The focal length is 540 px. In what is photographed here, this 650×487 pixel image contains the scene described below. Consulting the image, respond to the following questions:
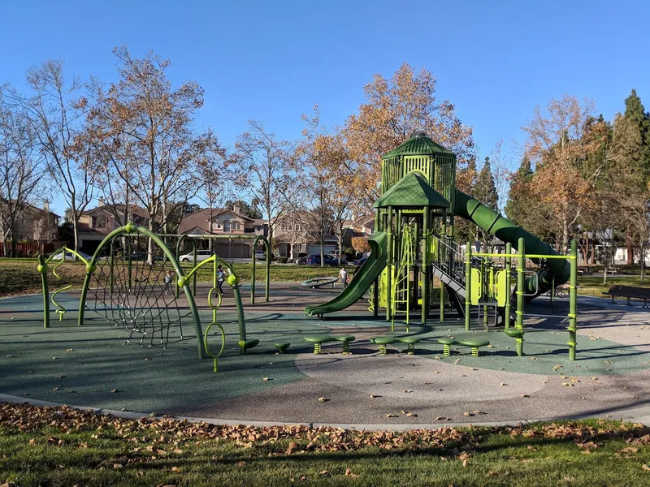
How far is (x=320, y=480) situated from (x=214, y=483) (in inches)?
34.0

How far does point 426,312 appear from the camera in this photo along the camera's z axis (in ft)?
50.4

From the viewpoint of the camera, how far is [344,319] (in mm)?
15914

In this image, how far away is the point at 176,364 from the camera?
9.48m

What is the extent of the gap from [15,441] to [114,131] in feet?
81.4

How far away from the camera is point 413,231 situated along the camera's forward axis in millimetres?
15664

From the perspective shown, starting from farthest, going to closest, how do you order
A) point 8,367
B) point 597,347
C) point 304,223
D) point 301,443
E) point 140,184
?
point 304,223 > point 140,184 > point 597,347 > point 8,367 > point 301,443

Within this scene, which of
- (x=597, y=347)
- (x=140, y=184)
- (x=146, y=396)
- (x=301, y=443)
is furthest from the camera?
(x=140, y=184)

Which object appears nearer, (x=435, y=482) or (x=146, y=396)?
(x=435, y=482)

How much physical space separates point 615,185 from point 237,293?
129 ft

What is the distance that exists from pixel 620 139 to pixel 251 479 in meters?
41.9

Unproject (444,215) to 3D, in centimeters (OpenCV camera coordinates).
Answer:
(372, -88, 1680)

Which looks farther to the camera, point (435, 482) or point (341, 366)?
point (341, 366)

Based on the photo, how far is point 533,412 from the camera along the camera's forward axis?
680 cm

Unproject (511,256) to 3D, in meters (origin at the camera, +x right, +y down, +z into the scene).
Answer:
(4.06, 0.27, 11.70)

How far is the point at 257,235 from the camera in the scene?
62.0 feet

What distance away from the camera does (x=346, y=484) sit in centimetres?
437

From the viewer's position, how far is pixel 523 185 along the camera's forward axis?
39969mm

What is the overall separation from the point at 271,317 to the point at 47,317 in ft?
19.6

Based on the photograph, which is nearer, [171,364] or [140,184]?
[171,364]

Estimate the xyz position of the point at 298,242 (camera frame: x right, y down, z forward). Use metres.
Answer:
(-3.23, -0.15, 65.81)

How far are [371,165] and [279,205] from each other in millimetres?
17780

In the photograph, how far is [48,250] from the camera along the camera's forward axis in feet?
194
